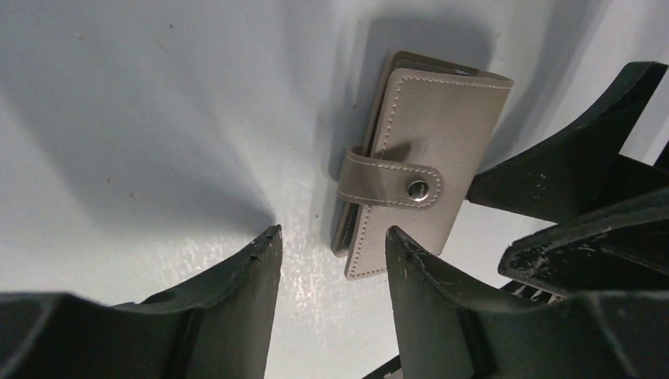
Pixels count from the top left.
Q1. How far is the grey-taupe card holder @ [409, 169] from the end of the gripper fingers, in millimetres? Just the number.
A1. 44

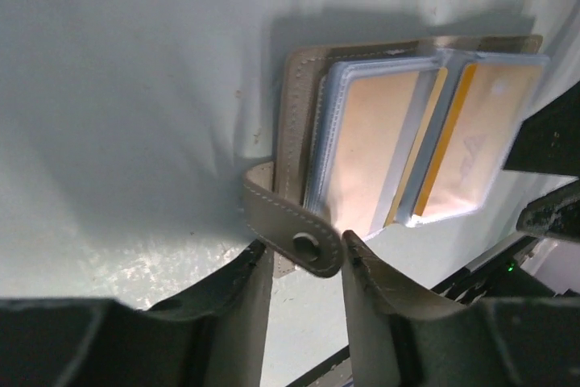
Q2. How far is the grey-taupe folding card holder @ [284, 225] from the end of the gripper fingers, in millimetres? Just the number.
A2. 31

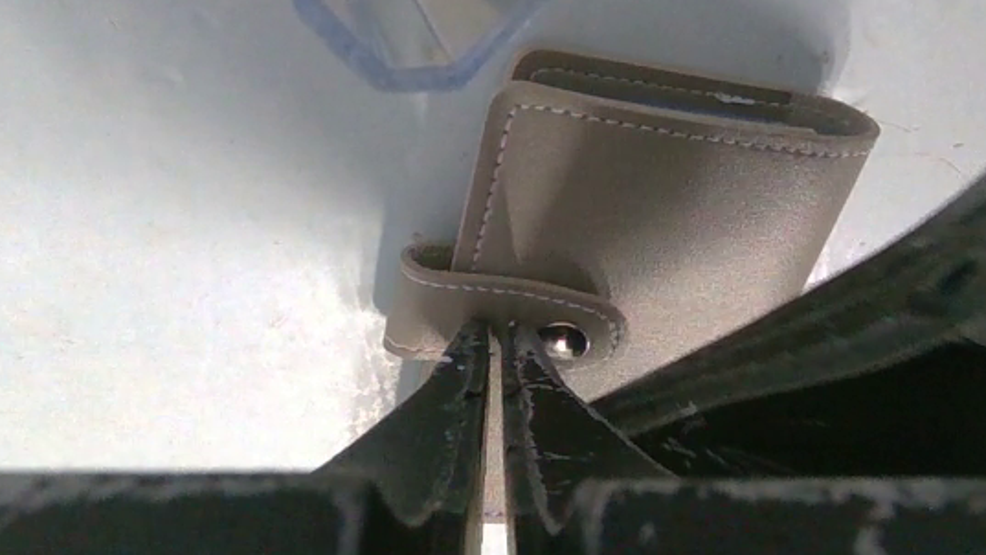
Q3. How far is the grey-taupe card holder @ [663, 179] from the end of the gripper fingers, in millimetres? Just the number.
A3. 43

